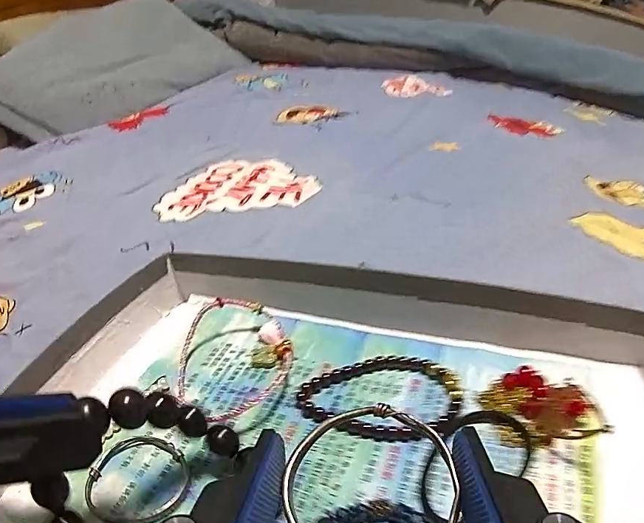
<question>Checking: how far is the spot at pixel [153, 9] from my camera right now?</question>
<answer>The depth is 42.7 inches.</answer>
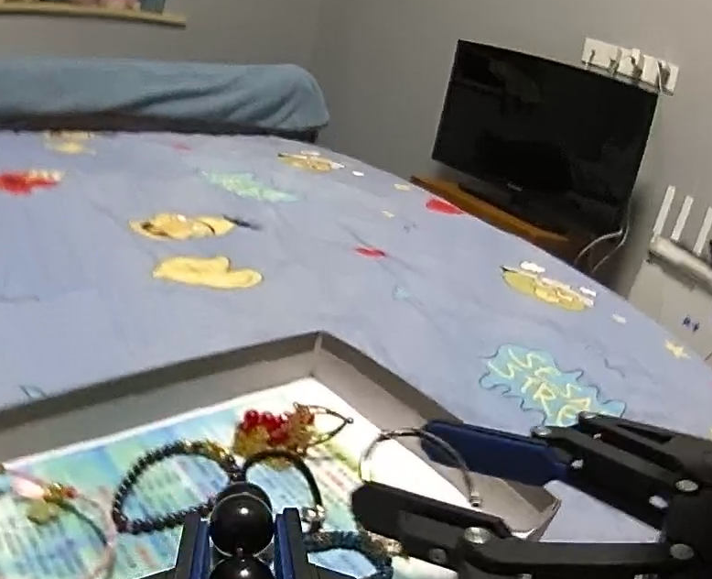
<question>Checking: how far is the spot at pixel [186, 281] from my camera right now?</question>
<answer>The depth is 18.8 inches.</answer>
